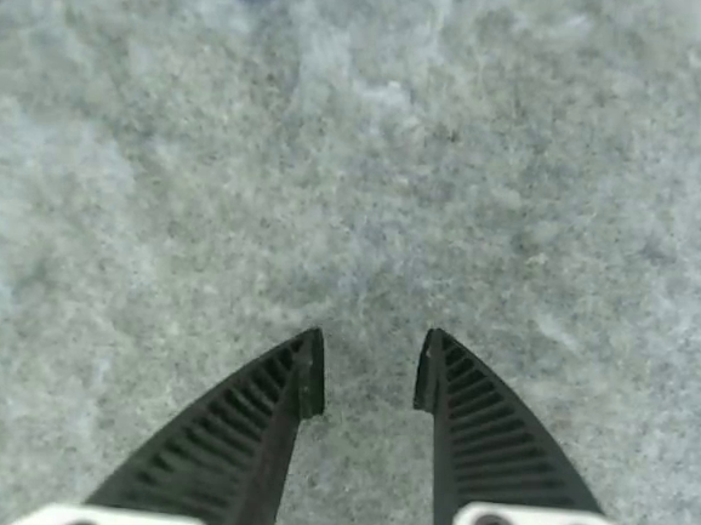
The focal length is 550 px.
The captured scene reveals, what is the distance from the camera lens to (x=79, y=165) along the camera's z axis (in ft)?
0.400

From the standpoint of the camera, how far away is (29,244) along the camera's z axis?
0.121 m

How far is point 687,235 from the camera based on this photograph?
5.86 inches

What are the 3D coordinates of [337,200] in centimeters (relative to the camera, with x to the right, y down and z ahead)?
(-0.3, -1.5, 13.2)

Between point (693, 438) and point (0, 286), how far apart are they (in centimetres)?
17.8

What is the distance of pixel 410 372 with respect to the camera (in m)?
0.137

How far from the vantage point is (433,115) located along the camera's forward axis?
135 mm

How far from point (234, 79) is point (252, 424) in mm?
78

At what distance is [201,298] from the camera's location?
12.8cm

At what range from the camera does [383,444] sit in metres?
0.137

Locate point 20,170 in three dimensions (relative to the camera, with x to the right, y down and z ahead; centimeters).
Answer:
(-7.3, -2.0, 12.0)

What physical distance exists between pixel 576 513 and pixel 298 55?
0.351 ft

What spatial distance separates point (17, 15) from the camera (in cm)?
11.8

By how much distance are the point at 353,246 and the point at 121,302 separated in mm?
55

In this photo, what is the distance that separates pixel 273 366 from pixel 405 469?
5.0cm

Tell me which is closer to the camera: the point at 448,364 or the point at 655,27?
the point at 448,364

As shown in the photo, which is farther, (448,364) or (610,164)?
(610,164)

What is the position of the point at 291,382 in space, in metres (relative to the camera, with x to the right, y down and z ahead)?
(-0.011, 0.023, 0.108)

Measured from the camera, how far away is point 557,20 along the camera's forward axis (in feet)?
0.454

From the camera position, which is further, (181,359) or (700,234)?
(700,234)
